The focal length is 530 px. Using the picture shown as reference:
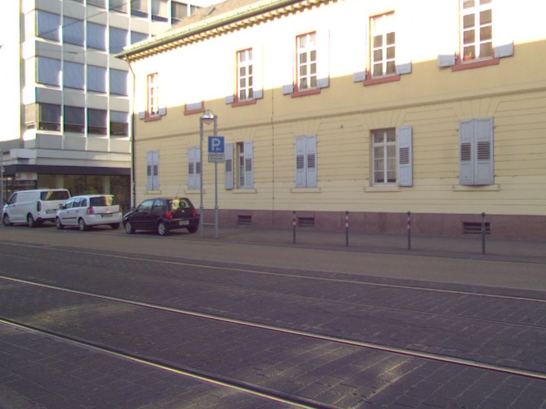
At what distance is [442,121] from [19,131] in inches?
1294

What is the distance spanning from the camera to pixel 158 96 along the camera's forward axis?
2773 cm

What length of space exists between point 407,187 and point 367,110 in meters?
3.13

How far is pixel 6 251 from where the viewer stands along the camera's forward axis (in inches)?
606

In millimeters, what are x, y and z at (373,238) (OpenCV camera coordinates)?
(3327, 1092, 17260)

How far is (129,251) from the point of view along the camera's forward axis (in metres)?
15.7

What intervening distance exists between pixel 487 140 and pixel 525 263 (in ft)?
18.8

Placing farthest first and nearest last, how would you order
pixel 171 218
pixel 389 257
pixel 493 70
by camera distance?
pixel 171 218, pixel 493 70, pixel 389 257

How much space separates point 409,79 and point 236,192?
9.46 m

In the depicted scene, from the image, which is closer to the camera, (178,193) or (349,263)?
(349,263)

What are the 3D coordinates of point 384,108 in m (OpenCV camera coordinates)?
(3.93, -3.27, 18.29)

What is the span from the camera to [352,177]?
19.4 meters

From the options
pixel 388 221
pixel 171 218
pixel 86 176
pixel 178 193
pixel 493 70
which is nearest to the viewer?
pixel 493 70

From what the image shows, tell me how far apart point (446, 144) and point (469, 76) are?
2.23 metres

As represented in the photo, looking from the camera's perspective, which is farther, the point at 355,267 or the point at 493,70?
the point at 493,70

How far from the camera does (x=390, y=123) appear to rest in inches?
716

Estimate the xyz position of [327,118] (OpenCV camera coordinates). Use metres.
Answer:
(2.09, -3.20, 20.12)

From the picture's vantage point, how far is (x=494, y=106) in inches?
616

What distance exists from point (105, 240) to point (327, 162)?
29.4 feet

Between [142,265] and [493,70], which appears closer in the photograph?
[142,265]

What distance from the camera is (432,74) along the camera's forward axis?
17042 mm

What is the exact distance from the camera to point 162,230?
67.7 feet

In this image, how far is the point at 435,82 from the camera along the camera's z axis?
1698 centimetres
